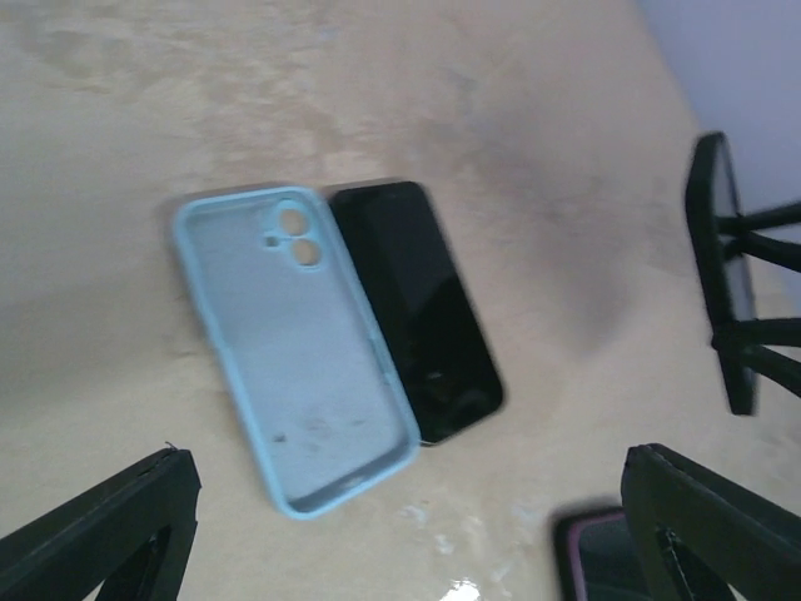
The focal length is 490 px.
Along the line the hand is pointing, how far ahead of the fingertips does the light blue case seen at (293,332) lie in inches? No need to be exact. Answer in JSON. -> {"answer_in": 5}
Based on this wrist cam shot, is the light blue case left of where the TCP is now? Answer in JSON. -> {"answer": true}
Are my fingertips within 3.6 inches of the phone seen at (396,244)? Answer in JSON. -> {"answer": false}
